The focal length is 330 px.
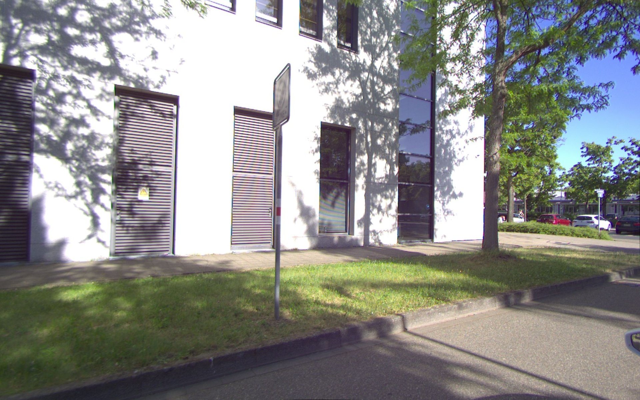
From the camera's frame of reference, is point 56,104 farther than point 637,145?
No

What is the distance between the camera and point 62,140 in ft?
25.2

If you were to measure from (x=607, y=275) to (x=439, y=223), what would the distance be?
6963mm

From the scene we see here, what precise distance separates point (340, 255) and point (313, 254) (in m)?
0.79

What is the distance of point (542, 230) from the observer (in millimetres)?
19954

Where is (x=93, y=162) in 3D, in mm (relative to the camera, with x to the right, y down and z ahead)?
(-5569, -943, 7993)

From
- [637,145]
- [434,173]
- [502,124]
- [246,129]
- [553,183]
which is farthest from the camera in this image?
[553,183]

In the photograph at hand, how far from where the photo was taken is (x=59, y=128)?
7644 mm

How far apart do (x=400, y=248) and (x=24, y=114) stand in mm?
10866

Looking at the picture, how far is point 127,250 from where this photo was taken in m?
8.55

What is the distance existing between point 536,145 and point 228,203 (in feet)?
66.7

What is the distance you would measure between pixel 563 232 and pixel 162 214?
21439mm

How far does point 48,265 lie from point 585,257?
541 inches

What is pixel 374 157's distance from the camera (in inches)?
494

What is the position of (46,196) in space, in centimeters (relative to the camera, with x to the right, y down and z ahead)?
(-633, -12, 753)

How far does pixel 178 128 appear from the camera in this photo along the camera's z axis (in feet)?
29.4

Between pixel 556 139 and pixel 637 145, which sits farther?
pixel 637 145

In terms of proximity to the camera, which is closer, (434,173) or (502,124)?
(502,124)

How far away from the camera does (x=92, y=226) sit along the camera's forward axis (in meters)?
7.96

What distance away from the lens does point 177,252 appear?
893cm

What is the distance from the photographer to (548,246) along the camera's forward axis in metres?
12.1

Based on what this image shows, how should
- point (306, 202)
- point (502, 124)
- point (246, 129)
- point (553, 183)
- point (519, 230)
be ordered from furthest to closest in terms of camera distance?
point (553, 183) > point (519, 230) > point (306, 202) > point (246, 129) > point (502, 124)

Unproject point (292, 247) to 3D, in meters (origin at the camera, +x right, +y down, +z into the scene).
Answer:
(-0.99, 1.41, 10.72)
